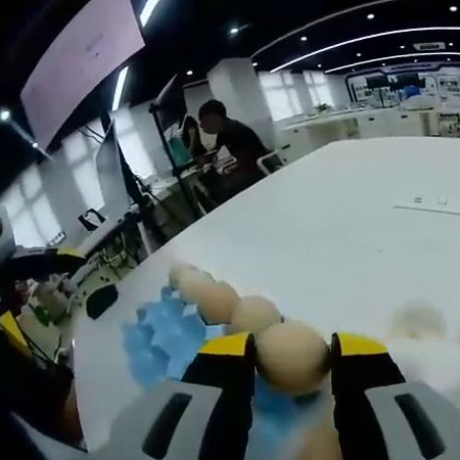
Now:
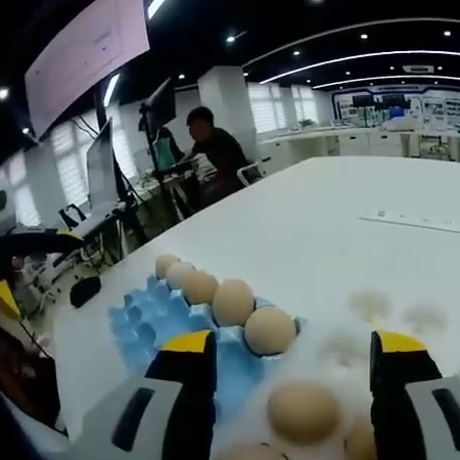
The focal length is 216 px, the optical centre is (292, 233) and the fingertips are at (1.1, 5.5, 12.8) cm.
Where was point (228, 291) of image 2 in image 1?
[249, 307]
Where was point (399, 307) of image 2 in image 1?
[451, 319]
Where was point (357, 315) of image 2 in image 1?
[402, 331]
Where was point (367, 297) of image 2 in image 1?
[413, 310]
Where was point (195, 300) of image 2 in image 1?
[211, 318]
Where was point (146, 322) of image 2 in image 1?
[158, 344]
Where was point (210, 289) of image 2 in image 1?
[228, 304]
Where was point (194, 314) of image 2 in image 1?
[210, 336]
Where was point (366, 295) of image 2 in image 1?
[412, 308]
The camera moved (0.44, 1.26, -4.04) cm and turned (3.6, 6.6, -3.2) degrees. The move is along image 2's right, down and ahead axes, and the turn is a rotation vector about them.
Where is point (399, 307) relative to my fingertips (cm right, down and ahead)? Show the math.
In image 1: (451, 319)
Lens distortion: too large to triangulate
Depth ~ 16.7 cm
Right of the camera ~ 9.4 cm
Down from the camera ~ 6.5 cm
Offset = (right, down, depth) - fingertips = (9.4, 6.5, 16.7) - (1.1, 5.5, 12.8) = (8.3, 1.0, 3.9) cm
Would closing now pinch that exact spot? no
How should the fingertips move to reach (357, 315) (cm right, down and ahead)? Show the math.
In image 1: (402, 331)
Lens distortion: too large to triangulate
Depth ~ 16.7 cm
Right of the camera ~ 5.4 cm
Down from the camera ~ 6.9 cm
Offset = (right, down, depth) - fingertips = (5.4, 6.9, 16.7) - (1.1, 5.5, 12.8) = (4.3, 1.4, 3.9) cm
Would closing now pinch that exact spot? no
